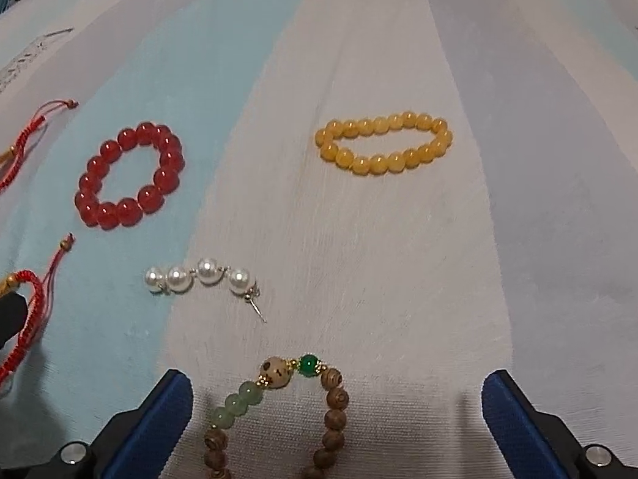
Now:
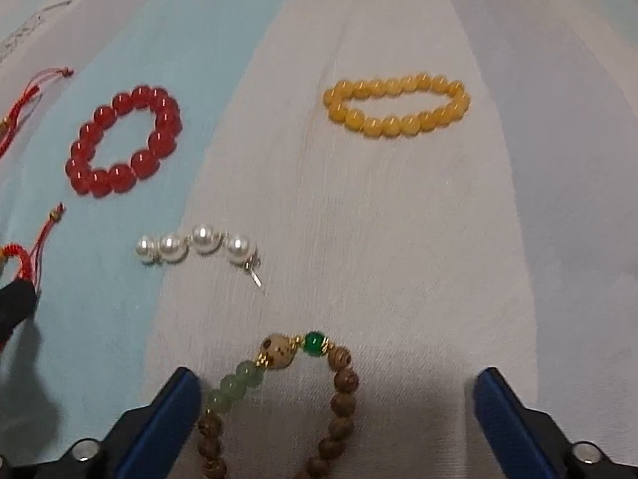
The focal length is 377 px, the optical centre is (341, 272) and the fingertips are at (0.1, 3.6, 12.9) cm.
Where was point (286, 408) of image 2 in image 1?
[284, 423]
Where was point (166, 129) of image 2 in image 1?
[170, 166]
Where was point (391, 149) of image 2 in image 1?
[378, 186]
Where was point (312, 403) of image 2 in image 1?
[307, 419]
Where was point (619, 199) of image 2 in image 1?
[595, 223]
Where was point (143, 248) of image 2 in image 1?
[151, 279]
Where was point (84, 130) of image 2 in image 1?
[91, 164]
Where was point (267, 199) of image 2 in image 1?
[265, 234]
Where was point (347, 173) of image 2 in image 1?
[337, 209]
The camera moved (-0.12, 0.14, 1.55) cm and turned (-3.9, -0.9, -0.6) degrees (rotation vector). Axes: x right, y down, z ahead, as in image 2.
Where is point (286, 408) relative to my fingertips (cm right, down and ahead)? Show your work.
Match in image 1: (284, 423)
Lens distortion: too large to triangulate
Estimated depth ≈ 12.1 cm
Right of the camera ≈ -1.9 cm
Down from the camera ≈ 4.6 cm
Offset = (right, down, depth) - fingertips = (-1.9, 4.6, 12.1) - (0.1, 3.6, 12.9) = (-2.0, 1.0, -0.8) cm
Between the fingers? yes
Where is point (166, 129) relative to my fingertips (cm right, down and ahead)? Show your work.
Match in image 1: (170, 166)
Lens distortion: too large to triangulate
Estimated depth ≈ 16.6 cm
Right of the camera ≈ -8.8 cm
Down from the camera ≈ -7.2 cm
Offset = (right, down, depth) - fingertips = (-8.8, -7.2, 16.6) - (0.1, 3.6, 12.9) = (-8.9, -10.8, 3.7) cm
Between the fingers? no
